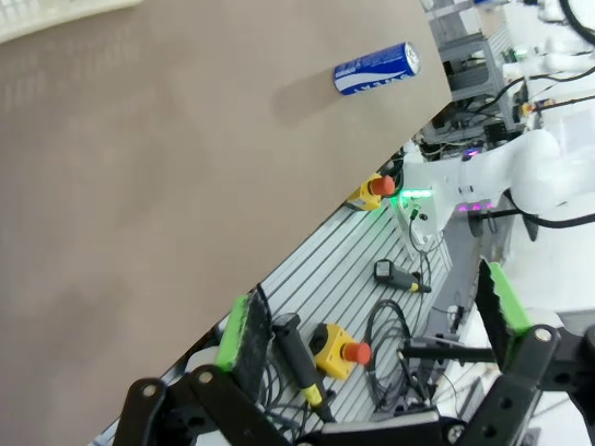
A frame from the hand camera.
proximity winner the basket at (34,6) vs the blue can at (394,63): the basket
the blue can at (394,63) width: 5 cm
